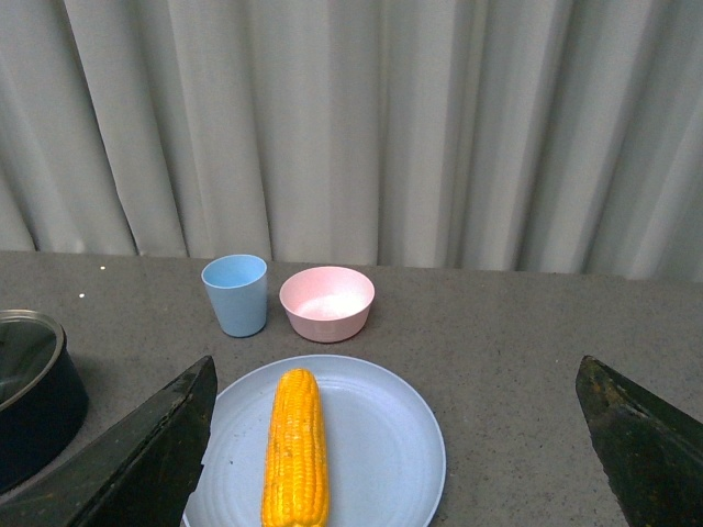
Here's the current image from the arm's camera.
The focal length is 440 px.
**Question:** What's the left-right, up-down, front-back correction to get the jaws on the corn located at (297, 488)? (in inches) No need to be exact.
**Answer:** The fingertips need to go 2 inches left, 9 inches down and 5 inches forward.

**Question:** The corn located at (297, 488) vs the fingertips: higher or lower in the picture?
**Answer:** The corn located at (297, 488) is lower in the picture.

